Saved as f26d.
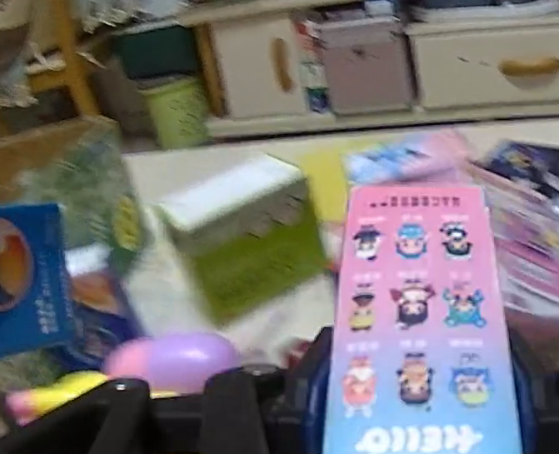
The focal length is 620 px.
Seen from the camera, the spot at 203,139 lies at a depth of 1.83 metres.
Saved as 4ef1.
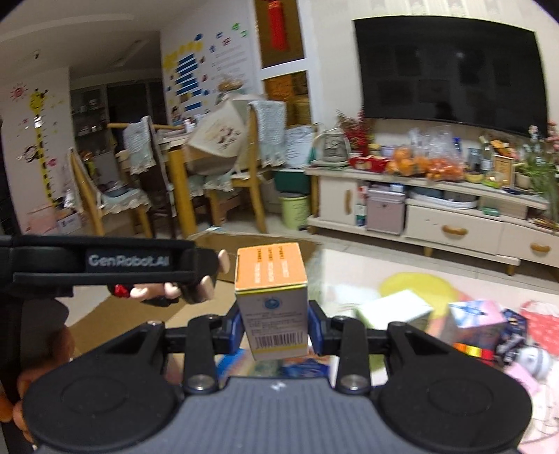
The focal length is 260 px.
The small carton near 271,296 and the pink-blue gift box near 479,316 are 0.26 metres apart.
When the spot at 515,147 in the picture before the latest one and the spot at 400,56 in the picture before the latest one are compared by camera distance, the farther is the spot at 400,56 in the picture before the latest one.
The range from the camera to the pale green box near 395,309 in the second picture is 0.26 metres.
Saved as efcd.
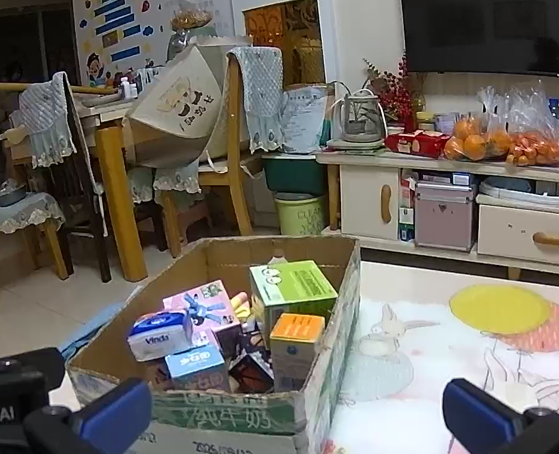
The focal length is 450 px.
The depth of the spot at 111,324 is 0.39 metres.
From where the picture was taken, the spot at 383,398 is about 0.40 metres away.
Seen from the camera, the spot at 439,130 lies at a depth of 1.54 metres.
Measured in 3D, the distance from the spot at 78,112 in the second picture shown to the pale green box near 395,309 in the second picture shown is 4.56 metres.
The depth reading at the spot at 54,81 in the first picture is 1.67 metres.
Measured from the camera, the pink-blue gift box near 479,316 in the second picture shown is 0.22 metres away.
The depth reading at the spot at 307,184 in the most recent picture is 1.84 metres.
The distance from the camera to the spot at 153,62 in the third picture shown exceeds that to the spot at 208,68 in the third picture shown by 0.85 metres.
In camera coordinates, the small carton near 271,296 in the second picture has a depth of 0.10 metres.
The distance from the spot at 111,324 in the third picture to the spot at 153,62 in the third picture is 2.39 metres.
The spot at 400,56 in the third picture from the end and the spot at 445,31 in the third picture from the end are 0.12 metres apart.
